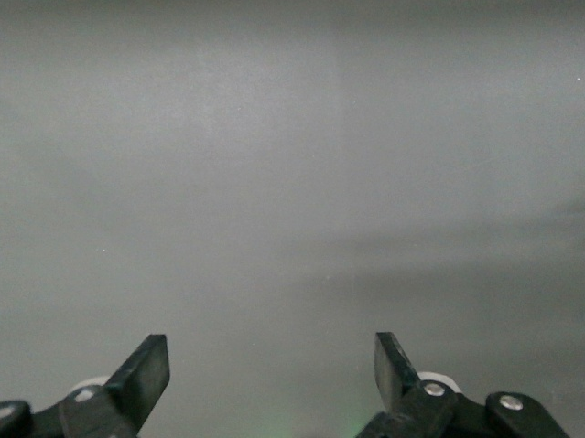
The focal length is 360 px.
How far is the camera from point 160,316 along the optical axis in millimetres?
631

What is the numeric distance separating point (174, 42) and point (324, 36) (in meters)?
0.23

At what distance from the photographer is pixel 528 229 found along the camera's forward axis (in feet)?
1.93

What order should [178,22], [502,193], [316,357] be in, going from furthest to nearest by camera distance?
1. [316,357]
2. [502,193]
3. [178,22]

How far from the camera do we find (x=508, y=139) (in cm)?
56.3

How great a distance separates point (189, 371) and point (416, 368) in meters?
0.42

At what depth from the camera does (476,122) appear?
0.56 m

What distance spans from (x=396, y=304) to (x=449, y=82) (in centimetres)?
37.3

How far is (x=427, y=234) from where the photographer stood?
59.4cm

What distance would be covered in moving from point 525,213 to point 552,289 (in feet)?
0.48

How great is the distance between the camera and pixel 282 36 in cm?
54.3

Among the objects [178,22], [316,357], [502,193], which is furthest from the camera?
[316,357]

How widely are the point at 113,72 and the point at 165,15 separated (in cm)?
12.0

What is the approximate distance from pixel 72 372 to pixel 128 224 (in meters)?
0.31

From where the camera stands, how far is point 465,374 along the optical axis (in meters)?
0.64

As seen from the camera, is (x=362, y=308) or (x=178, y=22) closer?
(x=178, y=22)

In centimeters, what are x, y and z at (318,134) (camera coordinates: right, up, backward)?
(4.1, 13.4, -56.8)

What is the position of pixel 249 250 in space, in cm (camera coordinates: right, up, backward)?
(-7.3, -5.3, -60.5)

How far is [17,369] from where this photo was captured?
655 millimetres

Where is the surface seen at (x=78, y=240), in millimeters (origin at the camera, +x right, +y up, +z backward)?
(-369, -38, -609)

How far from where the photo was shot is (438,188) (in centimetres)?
58.0

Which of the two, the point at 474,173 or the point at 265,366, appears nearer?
the point at 474,173
